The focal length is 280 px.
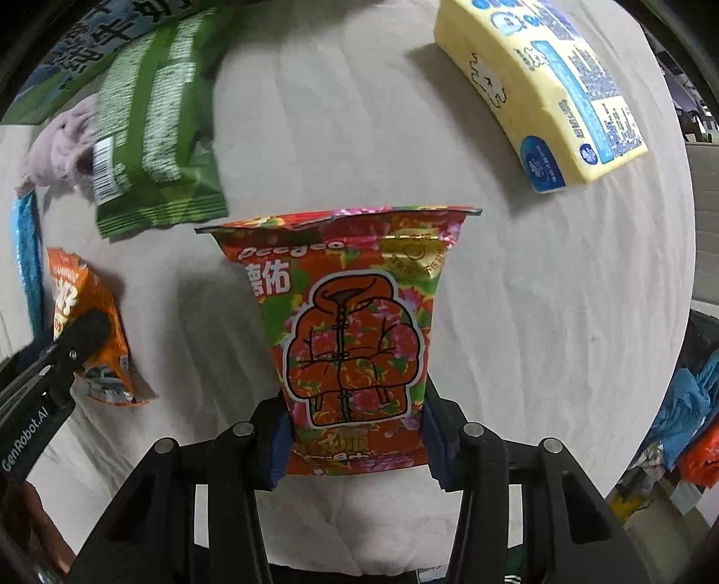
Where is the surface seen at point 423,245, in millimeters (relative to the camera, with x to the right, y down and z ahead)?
(18, -15, 75)

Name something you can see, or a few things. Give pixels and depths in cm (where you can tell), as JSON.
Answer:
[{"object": "red floral wipes pack", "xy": [354, 324], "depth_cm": 7.9}, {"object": "yellow tissue pack", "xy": [552, 90]}, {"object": "orange packet", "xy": [96, 294]}]

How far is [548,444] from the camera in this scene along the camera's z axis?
2.38 inches

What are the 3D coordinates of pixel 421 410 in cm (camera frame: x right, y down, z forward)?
(2.2, 3.9, 8.9)

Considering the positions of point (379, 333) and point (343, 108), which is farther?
point (343, 108)

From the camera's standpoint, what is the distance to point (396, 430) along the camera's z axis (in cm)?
9.1

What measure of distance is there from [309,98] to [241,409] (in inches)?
6.11

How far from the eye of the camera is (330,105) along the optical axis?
0.109 m

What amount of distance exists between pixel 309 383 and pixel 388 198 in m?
0.083

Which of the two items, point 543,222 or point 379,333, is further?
point 543,222

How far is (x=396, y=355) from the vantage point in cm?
8.3

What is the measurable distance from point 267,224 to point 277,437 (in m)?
0.062

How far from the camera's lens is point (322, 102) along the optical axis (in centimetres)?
10.9

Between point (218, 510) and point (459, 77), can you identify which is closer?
point (218, 510)

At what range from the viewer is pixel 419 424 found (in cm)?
9.1

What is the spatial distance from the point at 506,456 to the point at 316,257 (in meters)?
0.076

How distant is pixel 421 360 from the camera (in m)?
0.084

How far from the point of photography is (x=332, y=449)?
9.1 centimetres
